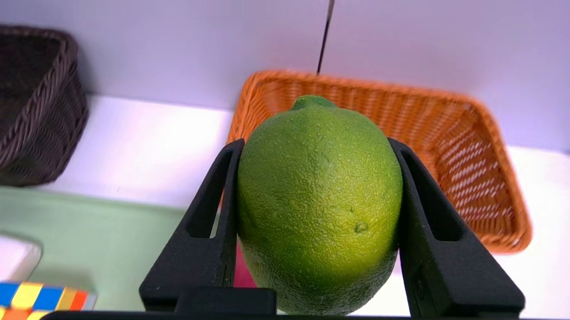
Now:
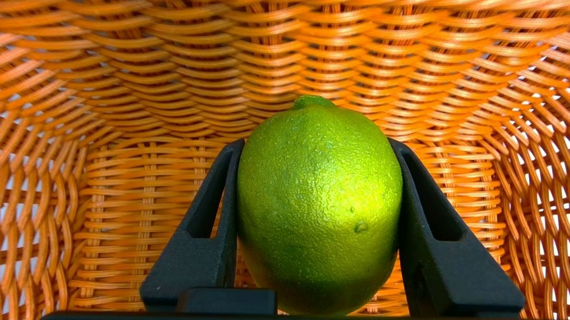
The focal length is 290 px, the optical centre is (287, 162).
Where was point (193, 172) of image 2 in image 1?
hidden
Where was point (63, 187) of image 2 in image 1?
hidden
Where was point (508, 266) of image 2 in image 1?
hidden
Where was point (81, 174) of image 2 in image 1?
hidden
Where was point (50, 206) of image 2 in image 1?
hidden
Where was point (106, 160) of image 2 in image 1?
hidden
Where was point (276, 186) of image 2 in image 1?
moved
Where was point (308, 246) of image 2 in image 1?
moved
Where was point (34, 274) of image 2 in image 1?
hidden
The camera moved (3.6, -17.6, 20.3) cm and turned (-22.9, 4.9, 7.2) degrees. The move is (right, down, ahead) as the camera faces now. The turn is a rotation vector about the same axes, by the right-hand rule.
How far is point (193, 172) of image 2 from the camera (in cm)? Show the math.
Match in image 1: hidden, so can't triangulate
Depth ≈ 15.0 cm
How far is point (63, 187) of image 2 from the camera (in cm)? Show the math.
Match in image 1: hidden, so can't triangulate
Depth ≈ 13.3 cm
